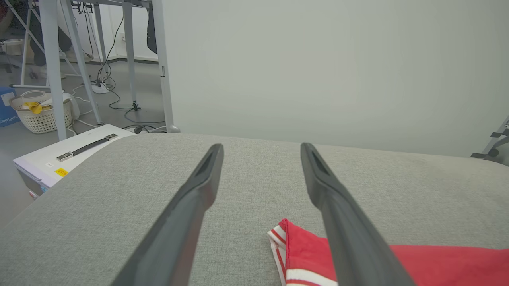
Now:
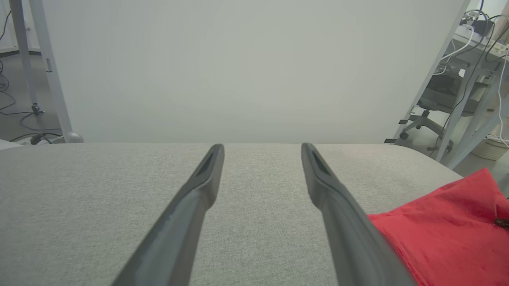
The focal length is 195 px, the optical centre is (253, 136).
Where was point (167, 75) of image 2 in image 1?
[252, 80]
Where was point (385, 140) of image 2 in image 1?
[472, 155]
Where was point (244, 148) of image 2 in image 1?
[324, 148]
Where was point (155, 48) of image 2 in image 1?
[245, 57]
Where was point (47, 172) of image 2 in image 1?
[177, 153]
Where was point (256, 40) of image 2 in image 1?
[337, 47]
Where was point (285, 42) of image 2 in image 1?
[366, 48]
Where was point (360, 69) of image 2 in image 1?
[449, 75]
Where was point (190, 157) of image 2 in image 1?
[279, 152]
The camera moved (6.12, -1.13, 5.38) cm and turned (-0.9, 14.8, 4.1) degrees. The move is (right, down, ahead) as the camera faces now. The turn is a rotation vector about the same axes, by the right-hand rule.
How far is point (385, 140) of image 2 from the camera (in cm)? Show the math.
Match in image 1: (472, 155)
Lens distortion: too large to triangulate
Depth by eye ≈ 75.8 cm
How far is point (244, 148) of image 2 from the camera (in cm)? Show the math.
Match in image 1: (324, 148)
Lens distortion: small
Without the rotation = (324, 148) rotated by (0.9, -14.8, -4.1) degrees = (271, 141)
Shift in x = 271 − 244 = 27 px
Pixels from centre = 271 − 253 = 18 px
Depth = (focal length × move right − pixels from centre × move ahead) ÷ shift = (195 × 6.12 − 18 × 5.38) ÷ 27 = (1193.4 − 96.84) ÷ 27 = 1096.56 ÷ 27 = 40.6 cm
